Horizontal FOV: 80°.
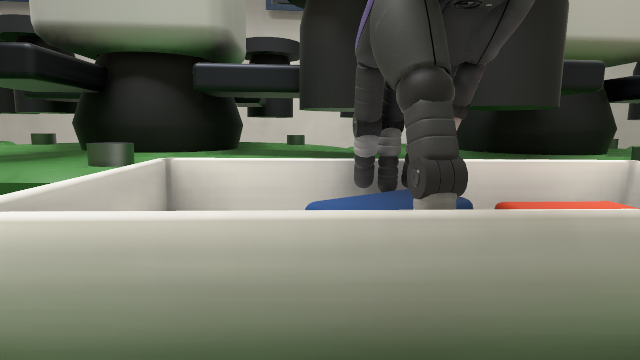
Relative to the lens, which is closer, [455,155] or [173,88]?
[455,155]

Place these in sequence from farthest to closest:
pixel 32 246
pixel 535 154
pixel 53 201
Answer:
pixel 535 154 → pixel 53 201 → pixel 32 246

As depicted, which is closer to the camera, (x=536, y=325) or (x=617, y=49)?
(x=536, y=325)

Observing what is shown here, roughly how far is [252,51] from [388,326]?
81.0 cm

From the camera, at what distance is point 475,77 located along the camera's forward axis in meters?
0.218

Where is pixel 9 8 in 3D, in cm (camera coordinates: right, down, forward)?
(-261.5, -144.4, 319.3)

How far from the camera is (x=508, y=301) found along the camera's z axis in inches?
4.22

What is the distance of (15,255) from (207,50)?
47.9 centimetres

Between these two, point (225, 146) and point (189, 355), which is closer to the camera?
point (189, 355)

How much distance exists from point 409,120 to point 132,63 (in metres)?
0.498

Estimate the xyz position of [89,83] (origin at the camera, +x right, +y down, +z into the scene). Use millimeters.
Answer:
(-291, -122, 479)

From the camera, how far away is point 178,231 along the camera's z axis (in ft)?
0.321

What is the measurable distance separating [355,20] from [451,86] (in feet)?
1.037

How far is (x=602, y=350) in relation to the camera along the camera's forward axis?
0.366ft

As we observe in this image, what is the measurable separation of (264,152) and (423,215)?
18.50 inches

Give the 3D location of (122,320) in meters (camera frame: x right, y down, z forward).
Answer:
(-0.052, 0.037, 0.100)

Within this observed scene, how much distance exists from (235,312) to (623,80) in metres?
0.692

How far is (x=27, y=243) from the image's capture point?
9.6 cm

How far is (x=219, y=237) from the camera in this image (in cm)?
9.9

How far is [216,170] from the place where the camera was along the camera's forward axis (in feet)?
0.881

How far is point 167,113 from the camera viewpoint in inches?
20.45

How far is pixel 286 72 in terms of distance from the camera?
0.488 metres

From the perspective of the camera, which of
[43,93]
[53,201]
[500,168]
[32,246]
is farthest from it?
[43,93]
